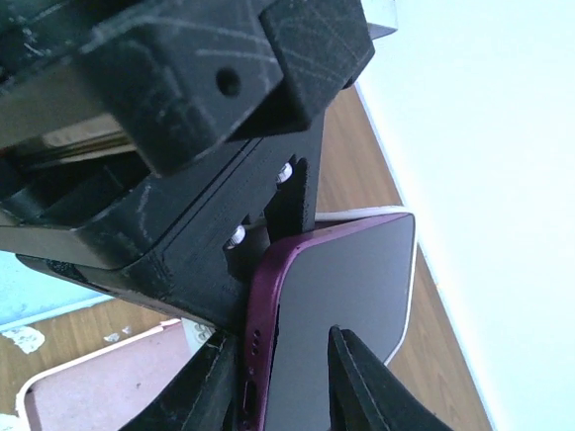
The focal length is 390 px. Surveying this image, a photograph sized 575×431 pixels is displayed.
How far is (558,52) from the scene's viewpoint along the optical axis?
15.17 inches

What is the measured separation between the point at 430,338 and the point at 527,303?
4.58 inches

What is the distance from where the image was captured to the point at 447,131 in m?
0.48

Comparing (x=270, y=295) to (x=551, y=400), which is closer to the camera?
(x=270, y=295)

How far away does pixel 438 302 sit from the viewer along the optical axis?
48.4 cm

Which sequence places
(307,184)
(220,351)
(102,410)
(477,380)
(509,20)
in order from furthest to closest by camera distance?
(477,380) → (509,20) → (102,410) → (307,184) → (220,351)

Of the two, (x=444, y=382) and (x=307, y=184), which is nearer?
(x=307, y=184)

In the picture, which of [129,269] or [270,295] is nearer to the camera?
[129,269]

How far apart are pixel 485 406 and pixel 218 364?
51.8 centimetres

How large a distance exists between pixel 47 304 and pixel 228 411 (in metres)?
0.21

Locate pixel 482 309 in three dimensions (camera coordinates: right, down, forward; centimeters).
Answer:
(24.3, 11.8, 48.2)

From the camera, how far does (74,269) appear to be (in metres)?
0.08

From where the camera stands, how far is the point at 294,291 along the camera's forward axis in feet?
0.29

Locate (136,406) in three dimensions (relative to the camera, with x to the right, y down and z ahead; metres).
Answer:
(-0.100, 0.126, 0.250)

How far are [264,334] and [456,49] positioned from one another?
484 millimetres

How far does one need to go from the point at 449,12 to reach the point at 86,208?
1.692 feet

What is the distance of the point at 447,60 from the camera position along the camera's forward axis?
470 millimetres

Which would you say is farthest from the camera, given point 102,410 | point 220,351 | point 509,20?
point 509,20

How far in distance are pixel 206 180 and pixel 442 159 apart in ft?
1.58

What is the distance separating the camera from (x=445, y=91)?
47.8cm

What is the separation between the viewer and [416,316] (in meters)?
0.45

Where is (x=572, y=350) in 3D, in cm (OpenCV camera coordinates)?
(30.6, 14.5, 41.4)

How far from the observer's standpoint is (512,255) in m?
0.45
